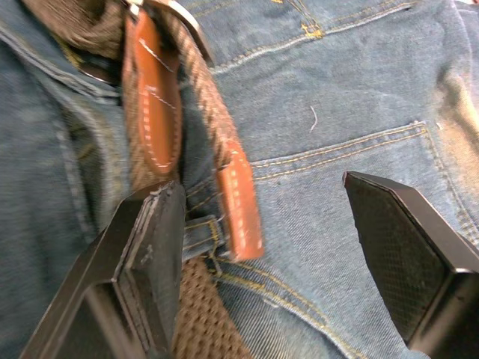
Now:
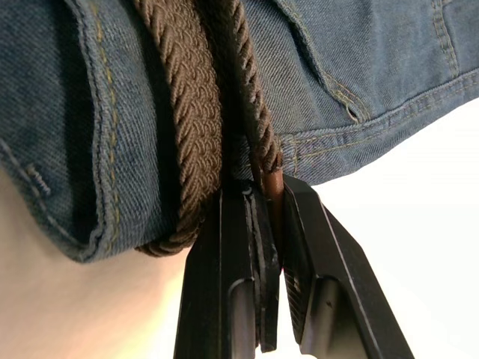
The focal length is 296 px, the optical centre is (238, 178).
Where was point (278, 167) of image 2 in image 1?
moved
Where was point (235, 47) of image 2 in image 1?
moved
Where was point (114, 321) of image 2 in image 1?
out of view
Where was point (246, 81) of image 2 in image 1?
moved
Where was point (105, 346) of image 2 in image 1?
out of view
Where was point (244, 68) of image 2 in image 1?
moved
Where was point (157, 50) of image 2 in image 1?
moved
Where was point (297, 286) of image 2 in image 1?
on the gripper
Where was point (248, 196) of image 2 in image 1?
moved
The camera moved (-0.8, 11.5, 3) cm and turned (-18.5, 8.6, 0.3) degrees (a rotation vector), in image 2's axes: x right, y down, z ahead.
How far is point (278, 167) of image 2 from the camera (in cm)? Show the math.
In image 1: it moved, so can't triangulate
Estimated depth: about 7.8 cm
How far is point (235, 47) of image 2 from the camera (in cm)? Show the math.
In image 1: it moved, so can't triangulate
Estimated depth: about 7.6 cm
